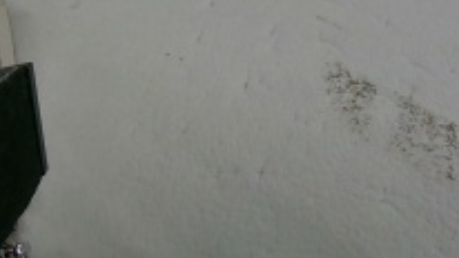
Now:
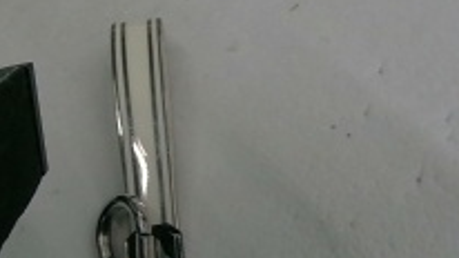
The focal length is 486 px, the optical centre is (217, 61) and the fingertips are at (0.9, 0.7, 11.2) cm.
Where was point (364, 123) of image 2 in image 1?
[196, 47]
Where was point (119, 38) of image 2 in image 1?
out of view
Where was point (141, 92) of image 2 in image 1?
out of view
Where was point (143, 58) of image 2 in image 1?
out of view
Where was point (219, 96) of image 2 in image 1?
[62, 47]
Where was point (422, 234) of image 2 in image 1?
[248, 128]
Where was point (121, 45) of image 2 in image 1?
out of view
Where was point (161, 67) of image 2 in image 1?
out of view
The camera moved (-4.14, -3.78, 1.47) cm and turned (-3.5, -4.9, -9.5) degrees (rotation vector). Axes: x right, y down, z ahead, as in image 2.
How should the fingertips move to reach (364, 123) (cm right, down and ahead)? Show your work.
In image 1: (196, 47)
Lens distortion: small
Without the rotation = (196, 47) rotated by (3.5, 4.9, 9.5) degrees = (242, 17)
Shift in x = 242 - 364 = -122 px
Pixels from centre = 242 - 217 = 25 px
Depth = (focal length * move right - pixels from centre * move ahead) / shift = (486 * (-4.14) - 25 * 1.47) / (-122) = (-2012.04 - 36.75) / (-122) = -2048.79 / (-122) = 16.8 cm
Right of the camera = (x - centre x) * depth / focal length = (364 - 217) * 16.8 / 486 = 5.1 cm
Down from the camera = (y - centre y) * depth / focal length = (123 - 61) * 16.8 / 486 = 2.1 cm
Offset = (right, down, depth) - fingertips = (5.1, 2.1, 16.8) - (0.9, 0.7, 11.2) = (4.2, 1.4, 5.6) cm
If I closed now, would that point be between the fingertips? no
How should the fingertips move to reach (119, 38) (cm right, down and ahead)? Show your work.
In image 1: out of view, so can't triangulate
Depth: about 16.3 cm
Right of the camera = (x - centre x) * depth / focal length = (119 - 217) * 16.3 / 486 = -3.3 cm
Down from the camera = (y - centre y) * depth / focal length = (38 - 61) * 16.3 / 486 = -0.8 cm
Offset = (right, down, depth) - fingertips = (-3.3, -0.8, 16.3) - (0.9, 0.7, 11.2) = (-4.2, -1.5, 5.1) cm
If I closed now, would that point be between the fingertips? no
